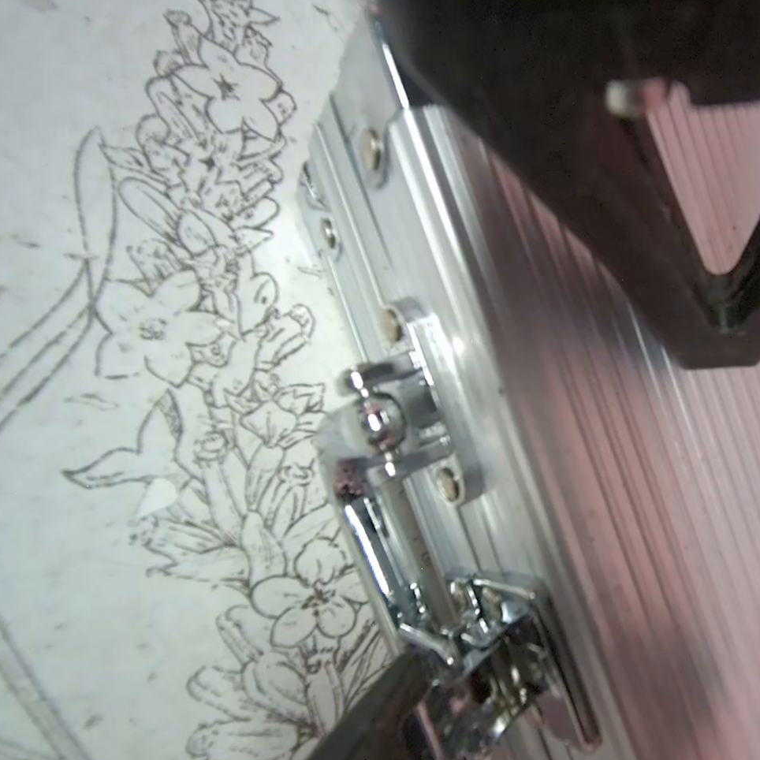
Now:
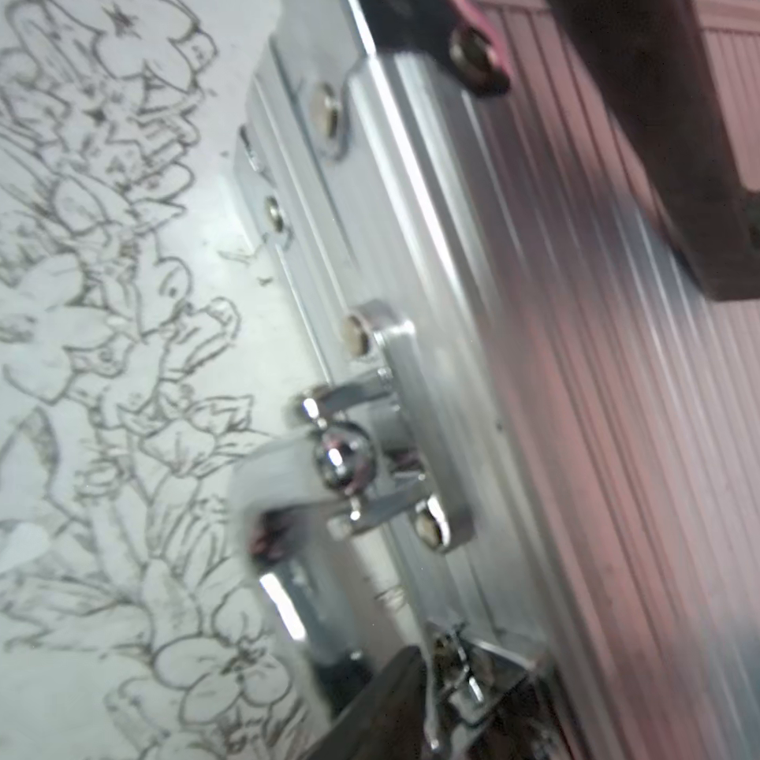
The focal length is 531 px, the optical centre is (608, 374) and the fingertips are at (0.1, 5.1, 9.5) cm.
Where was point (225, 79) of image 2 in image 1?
[301, 128]
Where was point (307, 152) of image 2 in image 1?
[356, 182]
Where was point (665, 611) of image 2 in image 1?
[641, 553]
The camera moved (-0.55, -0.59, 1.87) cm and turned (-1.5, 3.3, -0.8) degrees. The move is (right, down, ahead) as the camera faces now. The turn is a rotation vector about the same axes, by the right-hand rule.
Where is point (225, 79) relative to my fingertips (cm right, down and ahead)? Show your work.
Same point in image 1: (301, 128)
Lens distortion: small
Corrected for the turn = (301, 128) rotated by (1.5, -3.3, 0.8) degrees = (258, 97)
Shift in x = 258 − 225 = 33 px
Pixels from centre = 258 − 608 = -350 px
Depth = (focal length × move right − pixels from centre × move ahead) ÷ shift = (531 × (-0.55) − (-350) × 1.87) ÷ 33 = (-292.05 − (-654.5)) ÷ 33 = 362.45 ÷ 33 = 11.0 cm
Right of the camera ≈ -8.0 cm
Down from the camera ≈ -5.7 cm
Offset = (right, down, depth) − fingertips = (-8.0, -5.7, 11.0) − (0.1, 5.1, 9.5) = (-8.1, -10.8, 1.5) cm
Would the fingertips close on that exact spot? no
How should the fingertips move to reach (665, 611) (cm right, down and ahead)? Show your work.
Same point in image 1: (641, 553)
Lens distortion: small
Corrected for the turn = (641, 553) rotated by (1.5, -3.3, 0.8) degrees = (608, 538)
Shift in y = 538 − 611 = -73 px
Pixels from centre = 538 − 374 = 164 px
Depth = (focal length × move down − pixels from centre × move ahead) ÷ shift = (531 × (-0.59) − 164 × 1.87) ÷ (-73) = (-313.29 − 306.68) ÷ (-73) = -619.97 ÷ (-73) = 8.5 cm
Right of the camera ≈ 0.9 cm
Down from the camera ≈ 3.5 cm
Offset = (right, down, depth) − fingertips = (0.9, 3.5, 8.5) − (0.1, 5.1, 9.5) = (0.8, -1.6, -1.0) cm
Would the fingertips close on that exact spot? no
